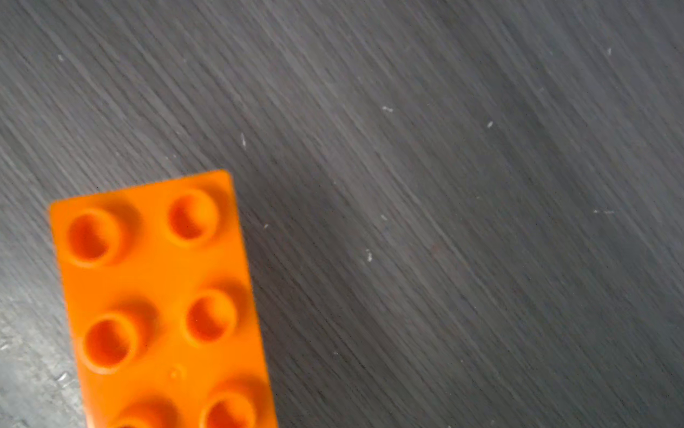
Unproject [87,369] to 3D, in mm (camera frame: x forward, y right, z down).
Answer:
(51, -41, 23)

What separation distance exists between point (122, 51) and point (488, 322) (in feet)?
0.524

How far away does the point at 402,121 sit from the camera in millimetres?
144

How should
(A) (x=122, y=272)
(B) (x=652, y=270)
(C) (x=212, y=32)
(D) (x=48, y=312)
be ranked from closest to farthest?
(A) (x=122, y=272), (D) (x=48, y=312), (C) (x=212, y=32), (B) (x=652, y=270)

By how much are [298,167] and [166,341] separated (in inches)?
3.36

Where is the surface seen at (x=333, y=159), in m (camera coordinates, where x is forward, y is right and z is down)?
(0.136, -0.004, -0.018)

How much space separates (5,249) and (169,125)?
6.6 centimetres

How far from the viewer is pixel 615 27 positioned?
6.71 inches

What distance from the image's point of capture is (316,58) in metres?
0.140

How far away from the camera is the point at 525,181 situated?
15.1 cm

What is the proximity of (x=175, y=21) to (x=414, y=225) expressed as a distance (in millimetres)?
110

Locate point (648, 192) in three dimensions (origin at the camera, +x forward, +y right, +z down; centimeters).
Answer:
(16.3, 12.0, -0.7)

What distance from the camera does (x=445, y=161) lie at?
145mm

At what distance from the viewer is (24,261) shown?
0.107 meters

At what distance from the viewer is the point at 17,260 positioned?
10.7 cm

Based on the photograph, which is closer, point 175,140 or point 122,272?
point 122,272

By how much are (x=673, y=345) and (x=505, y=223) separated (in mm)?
81

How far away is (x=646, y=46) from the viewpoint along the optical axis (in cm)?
17.2

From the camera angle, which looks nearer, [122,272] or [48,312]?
[122,272]

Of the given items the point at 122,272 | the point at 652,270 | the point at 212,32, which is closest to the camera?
the point at 122,272

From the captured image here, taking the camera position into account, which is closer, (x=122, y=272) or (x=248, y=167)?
(x=122, y=272)

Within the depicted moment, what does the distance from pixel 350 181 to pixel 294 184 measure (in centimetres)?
2.1

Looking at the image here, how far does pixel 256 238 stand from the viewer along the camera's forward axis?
12.5 centimetres
